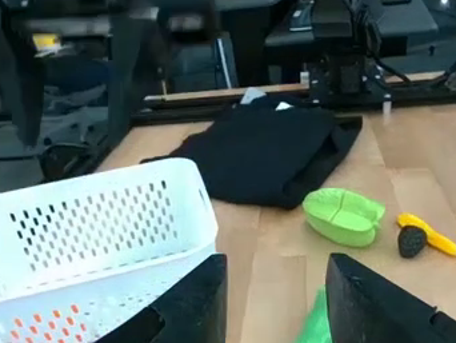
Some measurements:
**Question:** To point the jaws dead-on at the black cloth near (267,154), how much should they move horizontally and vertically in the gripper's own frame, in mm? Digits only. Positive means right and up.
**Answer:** 22, -75

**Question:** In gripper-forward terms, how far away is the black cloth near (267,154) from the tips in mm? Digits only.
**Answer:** 419

